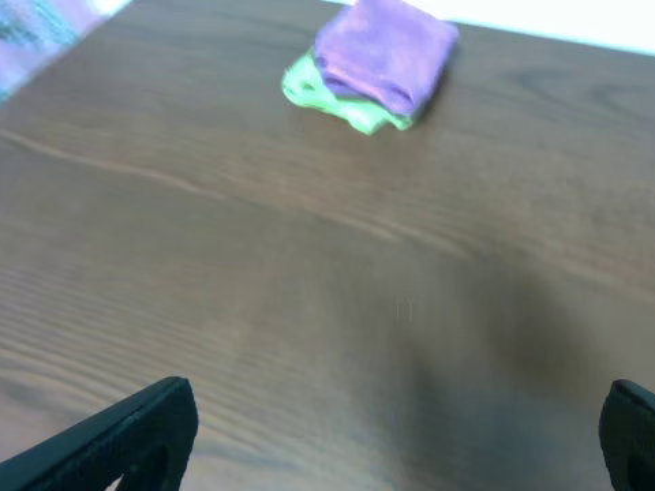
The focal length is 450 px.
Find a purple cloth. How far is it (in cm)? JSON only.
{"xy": [384, 45], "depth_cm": 42.7}
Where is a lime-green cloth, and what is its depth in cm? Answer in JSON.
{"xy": [304, 89], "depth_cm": 44.3}
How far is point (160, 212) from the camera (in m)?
0.38
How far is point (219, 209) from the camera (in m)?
0.38
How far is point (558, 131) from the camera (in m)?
0.44
